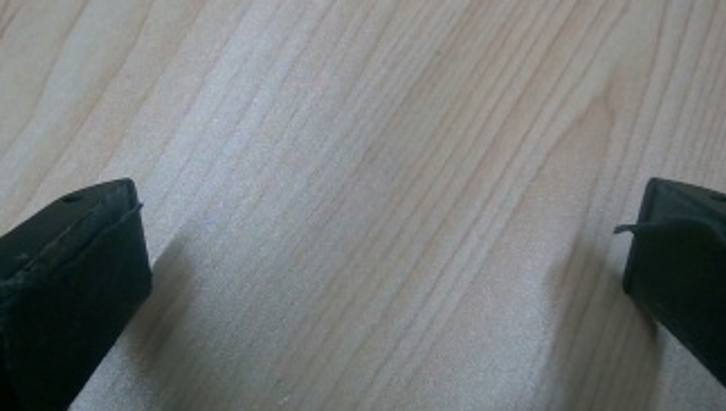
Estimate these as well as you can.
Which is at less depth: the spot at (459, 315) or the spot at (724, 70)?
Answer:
the spot at (459, 315)
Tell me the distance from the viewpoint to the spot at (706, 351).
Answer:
71mm
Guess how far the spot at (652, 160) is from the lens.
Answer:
108mm
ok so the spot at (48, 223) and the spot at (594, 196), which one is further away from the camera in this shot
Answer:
the spot at (594, 196)
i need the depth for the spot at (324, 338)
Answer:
92mm
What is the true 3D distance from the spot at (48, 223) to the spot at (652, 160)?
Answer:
116mm
